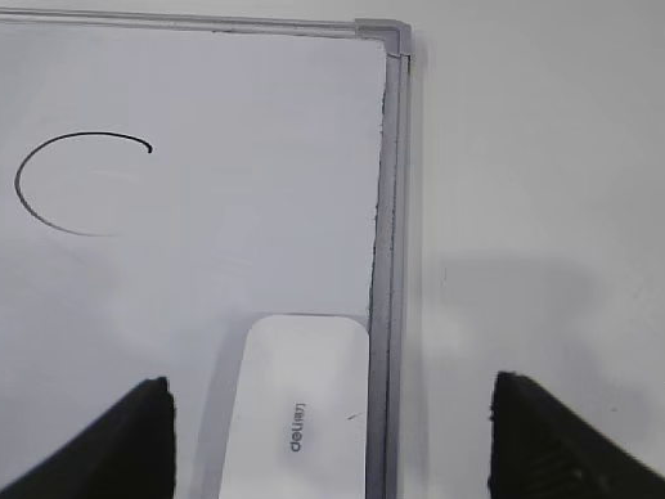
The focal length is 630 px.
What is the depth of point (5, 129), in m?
0.45
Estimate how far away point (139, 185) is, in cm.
41.6
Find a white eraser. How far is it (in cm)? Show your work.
Position in the image: (293, 455)
Edge pixels: (225, 455), (365, 462)
Span in pixels = √((365 - 225)² + (462 - 455)²) = 140 px
Actual span ≈ 6.1 cm
Distance from the camera = focal length · actual span / span in pixels = 630 · 6.1 / 140 = 27.4 cm
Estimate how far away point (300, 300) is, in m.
0.36
